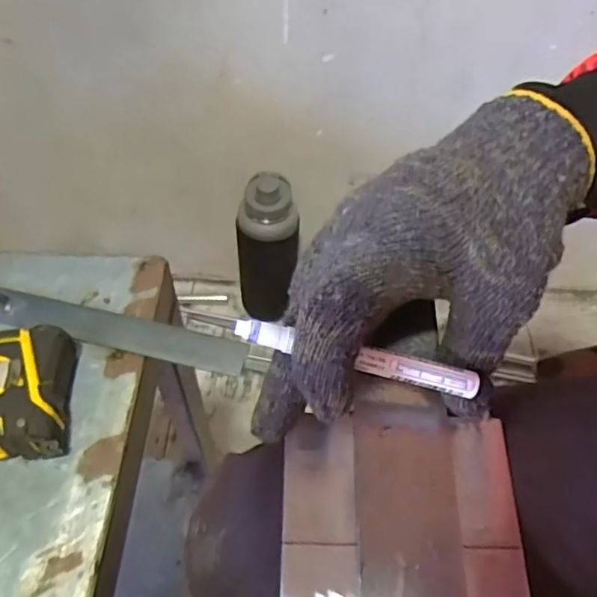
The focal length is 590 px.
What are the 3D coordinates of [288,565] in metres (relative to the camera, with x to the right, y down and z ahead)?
(-0.004, 0.106, 0.234)

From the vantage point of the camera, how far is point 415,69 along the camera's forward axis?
750mm

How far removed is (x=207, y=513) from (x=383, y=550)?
0.278 feet

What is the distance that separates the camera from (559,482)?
260 millimetres

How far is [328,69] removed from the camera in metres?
0.742

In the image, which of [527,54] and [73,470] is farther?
[527,54]

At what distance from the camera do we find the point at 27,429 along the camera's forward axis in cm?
31.1

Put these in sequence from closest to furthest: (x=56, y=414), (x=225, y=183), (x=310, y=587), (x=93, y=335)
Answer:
(x=310, y=587) < (x=56, y=414) < (x=93, y=335) < (x=225, y=183)

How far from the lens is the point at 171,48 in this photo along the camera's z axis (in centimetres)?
71.1

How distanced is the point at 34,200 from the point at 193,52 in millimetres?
378

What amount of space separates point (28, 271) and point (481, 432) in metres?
0.315

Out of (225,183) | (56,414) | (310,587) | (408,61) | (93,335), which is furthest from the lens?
(225,183)

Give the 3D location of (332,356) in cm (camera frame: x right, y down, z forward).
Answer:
(1.3, 2.1, 21.8)

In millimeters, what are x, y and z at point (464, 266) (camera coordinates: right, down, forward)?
(67, -13, 237)

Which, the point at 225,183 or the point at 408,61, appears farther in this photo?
the point at 225,183

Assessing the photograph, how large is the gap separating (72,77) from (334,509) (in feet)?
2.285

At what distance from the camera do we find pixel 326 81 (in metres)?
0.757

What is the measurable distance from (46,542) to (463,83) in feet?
2.336

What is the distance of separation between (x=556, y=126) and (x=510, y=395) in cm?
13.1

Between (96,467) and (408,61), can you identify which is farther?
(408,61)

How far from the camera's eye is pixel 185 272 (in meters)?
1.082

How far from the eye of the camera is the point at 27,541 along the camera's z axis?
310 millimetres

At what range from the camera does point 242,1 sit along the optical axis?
67.3 cm
